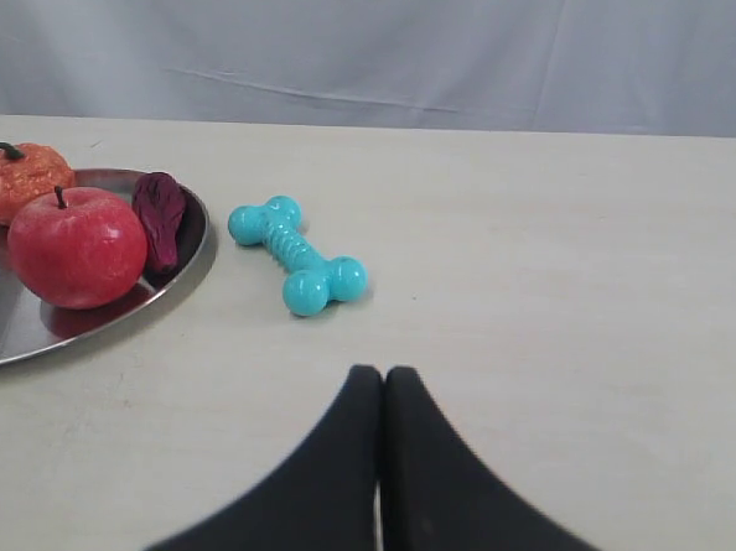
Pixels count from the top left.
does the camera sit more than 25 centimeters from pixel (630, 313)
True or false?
true
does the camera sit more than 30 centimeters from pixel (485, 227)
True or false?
true
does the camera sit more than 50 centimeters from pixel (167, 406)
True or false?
false
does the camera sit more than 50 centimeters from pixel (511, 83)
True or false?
true
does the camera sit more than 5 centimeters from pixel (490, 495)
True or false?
true
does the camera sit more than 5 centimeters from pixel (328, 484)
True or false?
true
